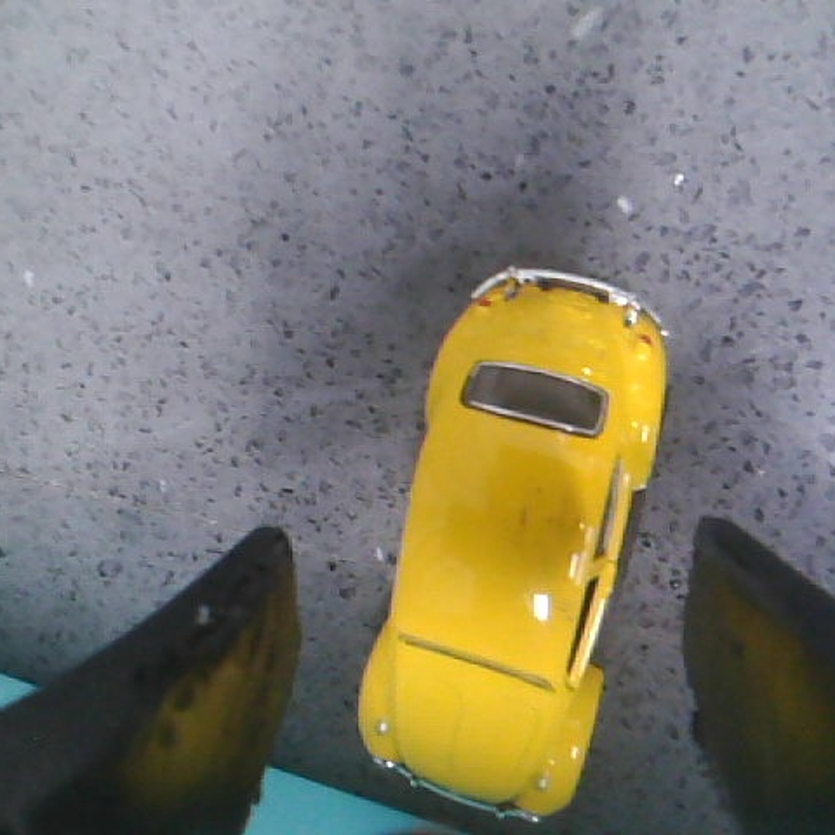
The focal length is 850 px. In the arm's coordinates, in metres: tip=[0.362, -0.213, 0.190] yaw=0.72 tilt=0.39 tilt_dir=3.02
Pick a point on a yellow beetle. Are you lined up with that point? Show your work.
Yellow beetle: pixel (548, 374)
Spot straight below the gripper: (522, 568)
Gap right in the image ≈ 0.002 m
Gap up in the image ≈ 0.033 m
Image right, in the arm's axes = (cos(yaw), sin(yaw)) = (cos(0.72), sin(0.72)) = (0.752, 0.659)
Image up, in the arm's axes = (-sin(yaw), cos(yaw)) = (-0.659, 0.752)
Move = gap right · image right + gap up · image up = 0.002 · (0.752, 0.659) + 0.033 · (-0.659, 0.752) = (-0.020, 0.026) m
Goal = tip + move = (0.362, -0.213) + (-0.020, 0.026) = (0.342, -0.187) m
Distance to move = √((-0.020)² + 0.026²) = 0.033 m
Lined up (within 0.02 m)? 0.033 ≥ 0.02, so no
